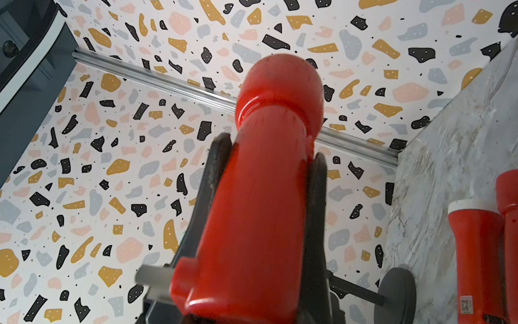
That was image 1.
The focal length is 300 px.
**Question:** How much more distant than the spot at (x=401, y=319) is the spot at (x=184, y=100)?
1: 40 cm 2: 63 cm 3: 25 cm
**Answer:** 1: 40 cm

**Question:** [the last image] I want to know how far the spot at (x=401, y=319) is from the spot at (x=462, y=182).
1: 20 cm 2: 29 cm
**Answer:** 1: 20 cm

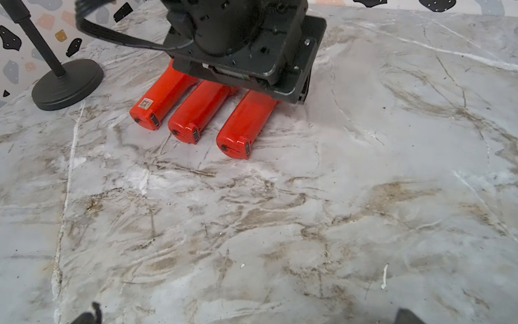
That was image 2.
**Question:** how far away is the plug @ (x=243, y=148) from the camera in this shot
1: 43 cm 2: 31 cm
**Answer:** 2: 31 cm

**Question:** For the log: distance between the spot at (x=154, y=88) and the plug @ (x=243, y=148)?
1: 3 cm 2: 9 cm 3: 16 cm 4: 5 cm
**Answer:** 3: 16 cm

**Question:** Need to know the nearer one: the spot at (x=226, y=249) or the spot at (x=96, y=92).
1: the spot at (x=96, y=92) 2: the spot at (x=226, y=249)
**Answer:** 2: the spot at (x=226, y=249)

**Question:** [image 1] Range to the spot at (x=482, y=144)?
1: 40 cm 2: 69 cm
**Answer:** 1: 40 cm

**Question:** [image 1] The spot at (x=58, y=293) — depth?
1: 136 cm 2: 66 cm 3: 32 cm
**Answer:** 2: 66 cm

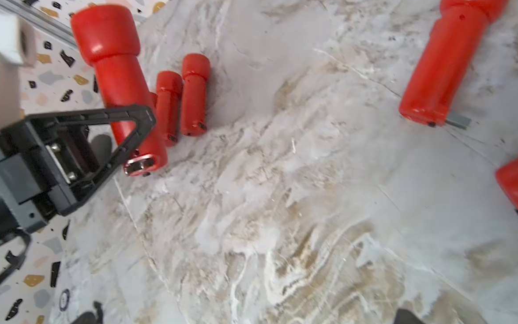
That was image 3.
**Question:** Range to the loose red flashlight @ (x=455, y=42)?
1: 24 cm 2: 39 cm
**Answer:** 1: 24 cm

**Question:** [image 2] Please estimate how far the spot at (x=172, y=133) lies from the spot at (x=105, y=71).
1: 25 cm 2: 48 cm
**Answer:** 1: 25 cm

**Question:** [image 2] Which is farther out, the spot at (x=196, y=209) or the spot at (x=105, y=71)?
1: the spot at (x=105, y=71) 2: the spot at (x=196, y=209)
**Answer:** 1: the spot at (x=105, y=71)

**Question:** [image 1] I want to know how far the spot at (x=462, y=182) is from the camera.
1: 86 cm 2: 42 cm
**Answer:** 2: 42 cm

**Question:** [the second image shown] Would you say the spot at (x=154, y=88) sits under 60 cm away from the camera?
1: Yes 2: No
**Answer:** 1: Yes

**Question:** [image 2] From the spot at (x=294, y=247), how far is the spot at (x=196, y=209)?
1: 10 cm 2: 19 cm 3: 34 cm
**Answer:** 1: 10 cm

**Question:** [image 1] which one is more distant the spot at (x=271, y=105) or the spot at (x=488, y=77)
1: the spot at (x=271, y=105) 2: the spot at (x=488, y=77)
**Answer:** 2: the spot at (x=488, y=77)

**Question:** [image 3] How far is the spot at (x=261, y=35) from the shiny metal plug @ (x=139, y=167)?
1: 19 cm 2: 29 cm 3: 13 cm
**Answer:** 2: 29 cm

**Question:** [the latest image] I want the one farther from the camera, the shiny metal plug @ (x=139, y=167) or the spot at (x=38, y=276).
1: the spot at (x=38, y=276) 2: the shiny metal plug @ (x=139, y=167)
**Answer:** 1: the spot at (x=38, y=276)

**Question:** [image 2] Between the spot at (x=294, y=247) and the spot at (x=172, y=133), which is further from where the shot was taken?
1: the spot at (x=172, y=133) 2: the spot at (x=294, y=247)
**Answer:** 1: the spot at (x=172, y=133)

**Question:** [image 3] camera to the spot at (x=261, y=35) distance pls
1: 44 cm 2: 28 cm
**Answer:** 1: 44 cm

